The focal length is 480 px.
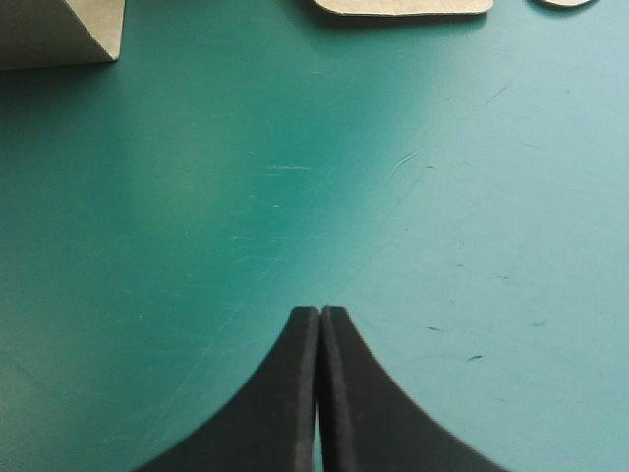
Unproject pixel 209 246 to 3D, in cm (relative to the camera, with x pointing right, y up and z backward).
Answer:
(-4.8, -1.5, -22.4)

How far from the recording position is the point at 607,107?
0.922ft

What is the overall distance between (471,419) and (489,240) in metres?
0.082

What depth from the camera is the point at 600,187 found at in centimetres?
24.7

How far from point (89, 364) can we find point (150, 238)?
60 millimetres

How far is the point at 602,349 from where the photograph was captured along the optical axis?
19.8 centimetres

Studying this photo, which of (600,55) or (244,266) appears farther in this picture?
(600,55)

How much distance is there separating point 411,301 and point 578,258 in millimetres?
82

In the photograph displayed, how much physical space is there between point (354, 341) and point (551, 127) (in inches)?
8.89

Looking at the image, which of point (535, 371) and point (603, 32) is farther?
point (603, 32)

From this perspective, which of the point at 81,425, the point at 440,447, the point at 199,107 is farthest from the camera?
the point at 199,107

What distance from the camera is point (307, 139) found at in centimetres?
26.4

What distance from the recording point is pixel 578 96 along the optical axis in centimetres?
28.6

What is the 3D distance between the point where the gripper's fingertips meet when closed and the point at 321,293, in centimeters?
8.9

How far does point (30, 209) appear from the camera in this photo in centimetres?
23.3

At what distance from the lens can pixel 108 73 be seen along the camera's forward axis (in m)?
0.287

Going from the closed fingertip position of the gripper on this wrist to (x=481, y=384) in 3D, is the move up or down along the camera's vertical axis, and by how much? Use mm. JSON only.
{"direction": "down", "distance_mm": 34}

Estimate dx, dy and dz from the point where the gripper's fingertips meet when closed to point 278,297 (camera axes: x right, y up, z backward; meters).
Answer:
(-0.016, -0.004, -0.088)

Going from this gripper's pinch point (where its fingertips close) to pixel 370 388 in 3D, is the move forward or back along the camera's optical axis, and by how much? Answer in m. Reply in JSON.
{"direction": "back", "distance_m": 0.041}

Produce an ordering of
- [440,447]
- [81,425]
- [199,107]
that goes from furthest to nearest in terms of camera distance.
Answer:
[199,107] > [81,425] > [440,447]

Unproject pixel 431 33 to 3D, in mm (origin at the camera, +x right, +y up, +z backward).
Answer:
(77, 117, -318)

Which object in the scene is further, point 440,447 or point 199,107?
point 199,107

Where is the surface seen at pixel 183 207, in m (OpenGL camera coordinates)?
(-0.063, 0.003, -0.236)

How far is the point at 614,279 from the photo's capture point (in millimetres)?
217

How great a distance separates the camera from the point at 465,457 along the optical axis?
62 millimetres

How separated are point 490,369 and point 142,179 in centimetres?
18.3

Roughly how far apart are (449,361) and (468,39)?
0.215m
